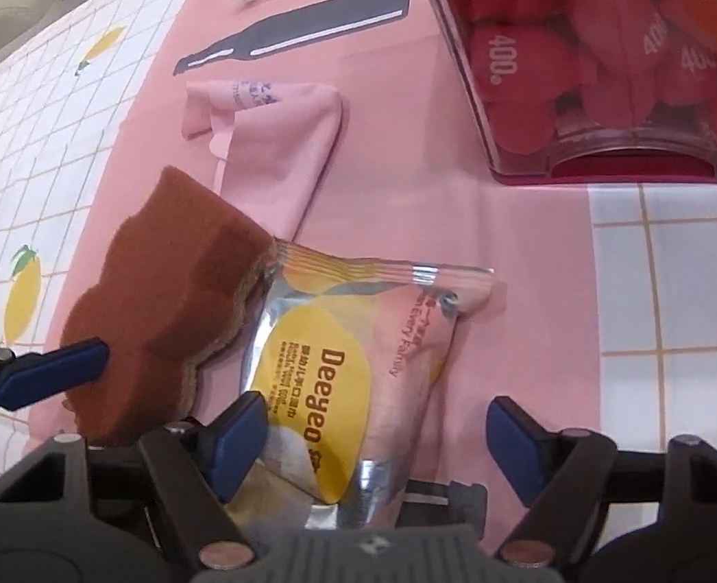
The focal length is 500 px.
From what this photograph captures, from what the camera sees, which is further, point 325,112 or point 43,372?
point 325,112

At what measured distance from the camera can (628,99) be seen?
0.139 meters

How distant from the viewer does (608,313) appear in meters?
0.159

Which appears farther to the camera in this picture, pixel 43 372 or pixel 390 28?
pixel 390 28

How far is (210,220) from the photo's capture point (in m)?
0.184

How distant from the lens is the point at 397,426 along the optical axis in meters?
0.138

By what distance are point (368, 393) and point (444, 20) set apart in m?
0.108

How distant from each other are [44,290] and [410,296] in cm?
25.9

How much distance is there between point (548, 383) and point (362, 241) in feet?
0.304

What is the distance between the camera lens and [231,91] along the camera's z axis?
0.243 m

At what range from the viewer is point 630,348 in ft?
0.499

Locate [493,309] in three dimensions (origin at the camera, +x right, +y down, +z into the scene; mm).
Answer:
(47, 6, 176)

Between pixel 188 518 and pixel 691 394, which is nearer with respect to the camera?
pixel 188 518

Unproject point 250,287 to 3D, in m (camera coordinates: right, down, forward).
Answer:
(-0.043, -0.002, 0.200)

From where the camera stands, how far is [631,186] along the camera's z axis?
17.2 cm

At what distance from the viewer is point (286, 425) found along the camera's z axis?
0.148 meters

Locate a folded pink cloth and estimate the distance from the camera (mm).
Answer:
(277, 145), 241 mm
